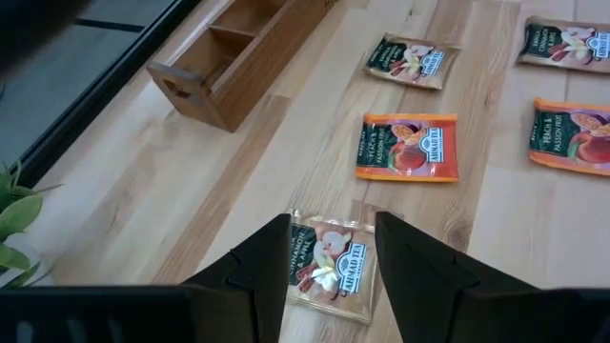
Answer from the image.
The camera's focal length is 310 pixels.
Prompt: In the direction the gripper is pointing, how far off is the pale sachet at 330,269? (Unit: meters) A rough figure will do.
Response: 0.08 m ahead.

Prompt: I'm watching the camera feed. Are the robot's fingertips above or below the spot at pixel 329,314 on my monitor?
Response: In the image, the robot's fingertips are above the spot at pixel 329,314.

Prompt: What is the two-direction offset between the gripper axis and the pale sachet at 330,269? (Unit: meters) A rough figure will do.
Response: Move 0.01 m right and 0.07 m down.

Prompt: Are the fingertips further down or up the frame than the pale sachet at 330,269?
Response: In the frame, the fingertips appear further up.

